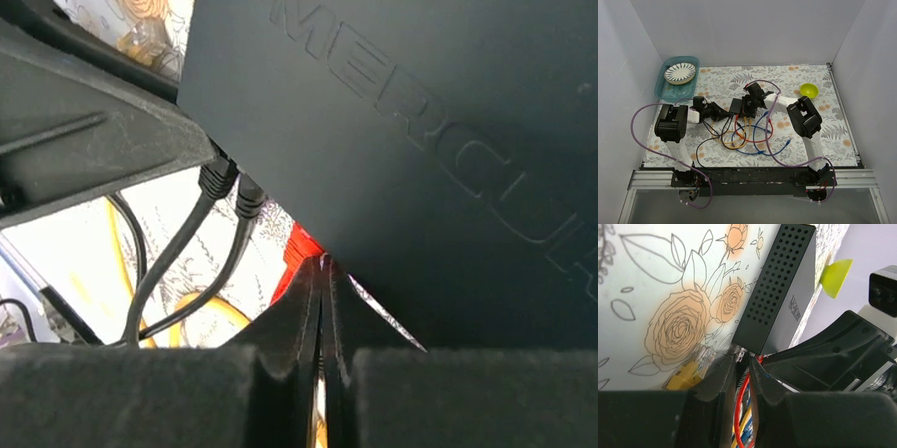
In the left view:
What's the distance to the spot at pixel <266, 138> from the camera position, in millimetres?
Depth: 123 millimetres.
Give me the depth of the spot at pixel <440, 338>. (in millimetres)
110 millimetres.
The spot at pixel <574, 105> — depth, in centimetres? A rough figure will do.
7 centimetres from the camera.
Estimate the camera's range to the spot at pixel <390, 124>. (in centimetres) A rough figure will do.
About 9 centimetres from the camera.
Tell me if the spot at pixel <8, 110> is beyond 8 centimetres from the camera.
yes
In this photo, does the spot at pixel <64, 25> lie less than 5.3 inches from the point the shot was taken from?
no
